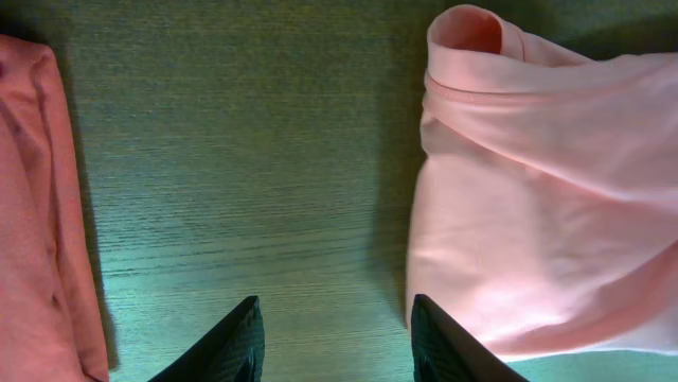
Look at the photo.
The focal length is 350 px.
[request] Would you say the pink cloth at [542, 259] is left or right of the gripper?
[reply] right
[request] How far is the pink cloth at [542, 259] beyond where the jaws currently end, along the gripper axis? I need it in centimetres. Number only.
[reply] 10.3
